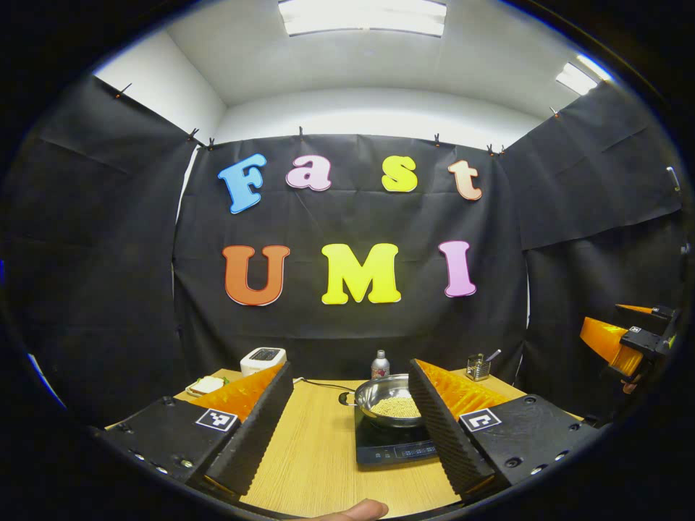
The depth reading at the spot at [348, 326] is 944 mm.
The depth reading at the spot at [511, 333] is 867 mm.
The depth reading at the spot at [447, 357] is 906 mm.
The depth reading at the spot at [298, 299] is 956 mm.
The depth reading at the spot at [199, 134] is 1071 mm.
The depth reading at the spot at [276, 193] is 1025 mm.
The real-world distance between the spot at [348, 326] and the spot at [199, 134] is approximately 1607 mm.
